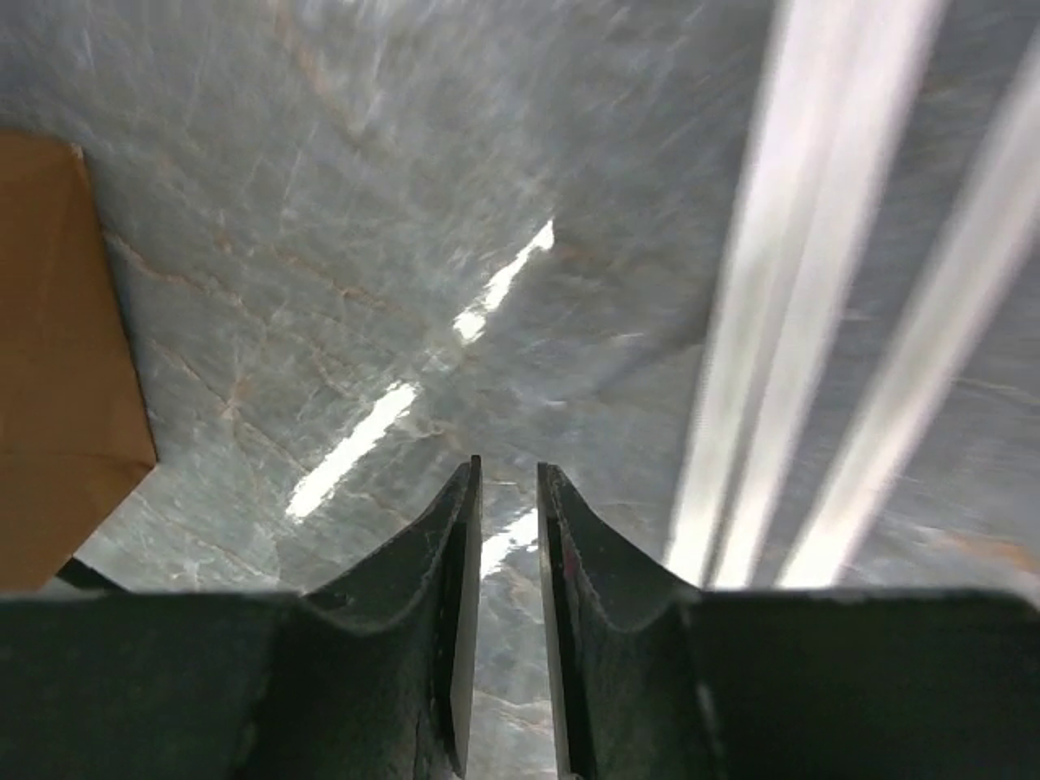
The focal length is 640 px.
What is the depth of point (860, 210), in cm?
12.4
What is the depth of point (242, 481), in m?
0.216
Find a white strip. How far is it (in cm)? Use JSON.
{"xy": [980, 252], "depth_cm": 12.4}
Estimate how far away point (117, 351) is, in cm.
18.6
